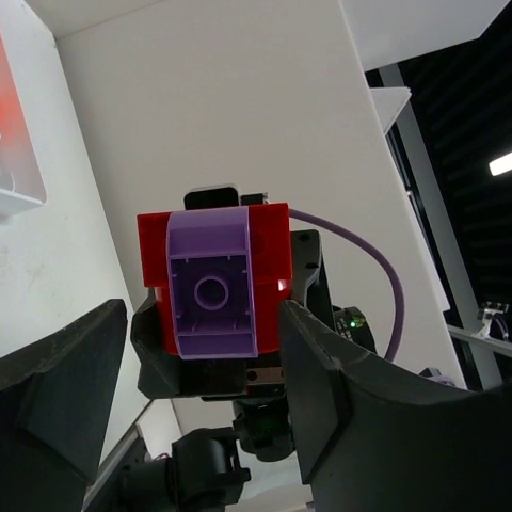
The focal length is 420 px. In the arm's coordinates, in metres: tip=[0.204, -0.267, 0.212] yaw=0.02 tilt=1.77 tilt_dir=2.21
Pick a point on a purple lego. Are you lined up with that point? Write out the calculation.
Purple lego: pixel (207, 240)
Going straight down, the gripper lands: left of the image
Gap right in the image ~ -0.020 m (as if seen from straight overhead; perspective puts the point's pixel right of the landing spot)
Gap up in the image ~ 0.016 m
Image right, in the arm's axes = (cos(yaw), sin(yaw)) = (cos(0.02), sin(0.02)) = (1.000, 0.020)
Image up, in the arm's axes = (-sin(yaw), cos(yaw)) = (-0.020, 1.000)
Move = gap right * image right + gap up * image up = -0.020 * (1.000, 0.020) + 0.016 * (-0.020, 1.000) = (-0.020, 0.016) m
Goal = tip + move = (0.204, -0.267) + (-0.020, 0.016) = (0.184, -0.251) m
Distance to move = sqrt((-0.020)**2 + 0.016**2) = 0.026 m
Lined up (within 0.02 m)? 0.026 >= 0.02, so no
